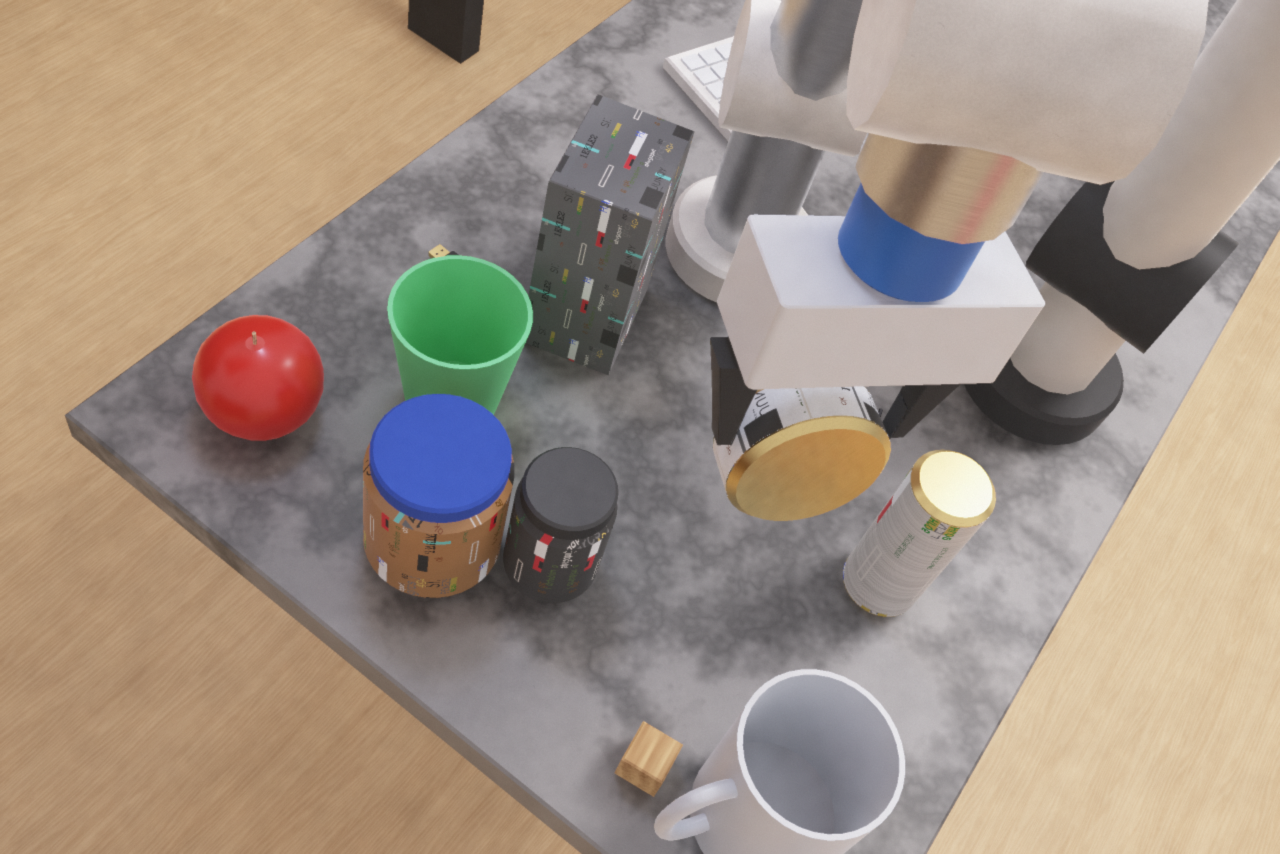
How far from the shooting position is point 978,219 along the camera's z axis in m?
0.461

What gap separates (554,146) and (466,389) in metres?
0.313

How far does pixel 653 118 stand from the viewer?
0.805 m

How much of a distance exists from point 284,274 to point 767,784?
488 mm

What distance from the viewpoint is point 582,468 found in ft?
2.381

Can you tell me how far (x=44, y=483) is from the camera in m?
1.540

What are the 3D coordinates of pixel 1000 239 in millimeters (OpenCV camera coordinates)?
(160, -83, 546)

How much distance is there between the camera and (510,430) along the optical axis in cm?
84.9

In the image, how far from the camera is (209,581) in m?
1.510

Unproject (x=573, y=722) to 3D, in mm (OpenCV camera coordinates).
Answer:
(-40, 179, 743)

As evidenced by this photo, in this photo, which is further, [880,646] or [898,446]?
[898,446]

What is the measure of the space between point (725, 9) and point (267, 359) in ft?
1.997

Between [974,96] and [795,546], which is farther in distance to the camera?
[795,546]

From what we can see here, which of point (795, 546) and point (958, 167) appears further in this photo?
point (795, 546)

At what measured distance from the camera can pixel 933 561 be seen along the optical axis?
0.752 m

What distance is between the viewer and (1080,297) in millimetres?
835

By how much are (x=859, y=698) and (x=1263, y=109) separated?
1.265 feet

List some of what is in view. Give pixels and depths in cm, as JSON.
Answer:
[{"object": "can", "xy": [918, 532], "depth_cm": 73.4}]
